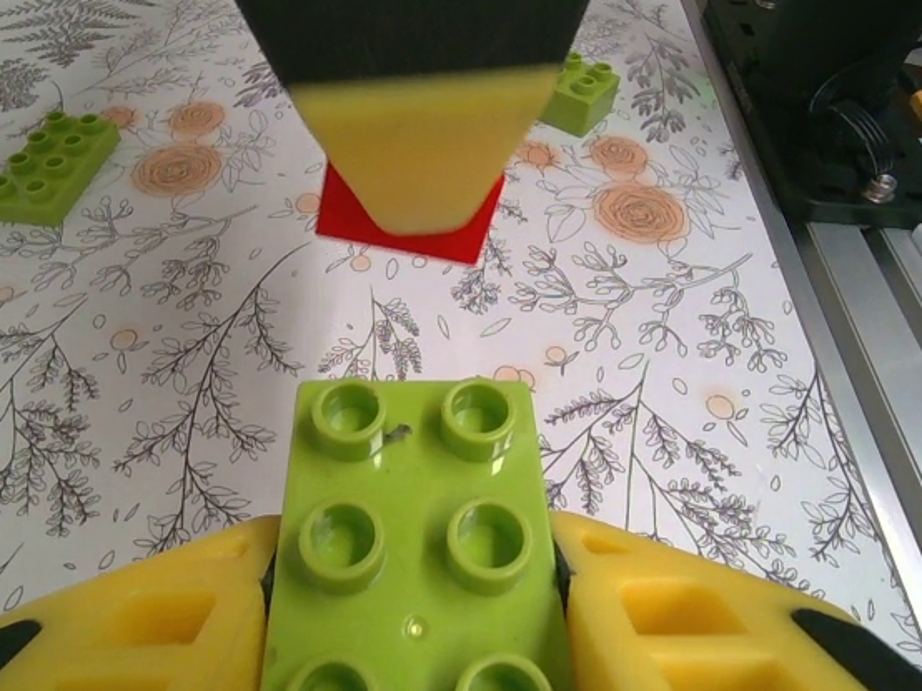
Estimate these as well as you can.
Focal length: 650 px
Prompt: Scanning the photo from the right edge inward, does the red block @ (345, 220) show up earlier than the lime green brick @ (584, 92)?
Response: No.

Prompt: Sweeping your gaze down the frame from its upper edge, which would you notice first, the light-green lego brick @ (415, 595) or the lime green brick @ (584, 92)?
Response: The lime green brick.

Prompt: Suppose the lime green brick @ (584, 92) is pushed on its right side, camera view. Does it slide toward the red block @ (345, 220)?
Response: Yes.

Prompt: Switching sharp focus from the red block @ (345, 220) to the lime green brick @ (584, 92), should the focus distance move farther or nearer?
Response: Farther.

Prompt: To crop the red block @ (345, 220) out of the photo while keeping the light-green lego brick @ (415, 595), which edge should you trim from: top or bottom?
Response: Top.

